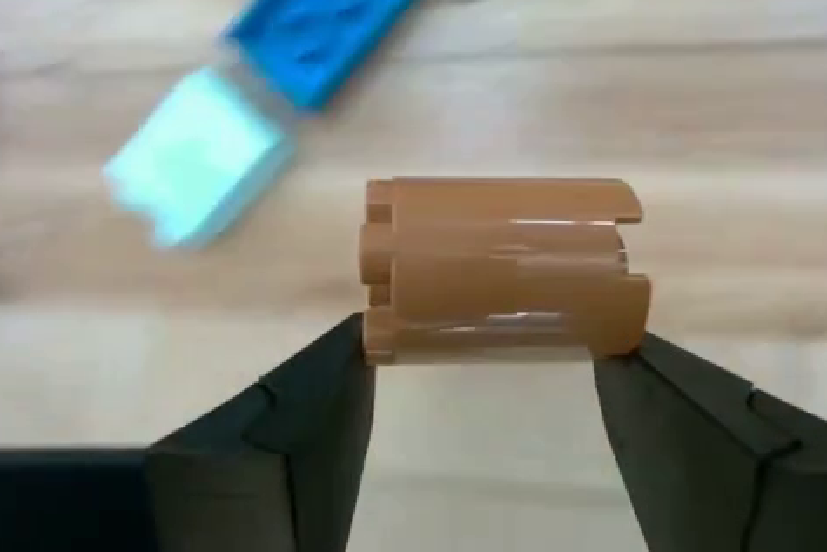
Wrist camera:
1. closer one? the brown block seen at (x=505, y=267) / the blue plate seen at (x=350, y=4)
brown block
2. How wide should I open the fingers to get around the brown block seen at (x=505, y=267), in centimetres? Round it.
4
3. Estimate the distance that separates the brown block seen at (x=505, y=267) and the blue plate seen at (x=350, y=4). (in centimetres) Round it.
10
